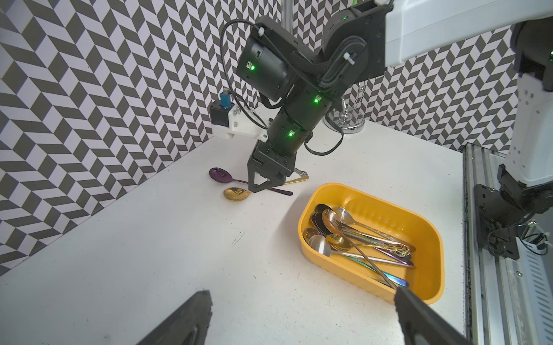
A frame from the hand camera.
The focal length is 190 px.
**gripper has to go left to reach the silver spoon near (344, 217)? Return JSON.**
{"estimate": false}

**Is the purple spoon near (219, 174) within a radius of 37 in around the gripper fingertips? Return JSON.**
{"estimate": true}

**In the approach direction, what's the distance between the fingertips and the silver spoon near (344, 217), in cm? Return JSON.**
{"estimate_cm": 27.5}

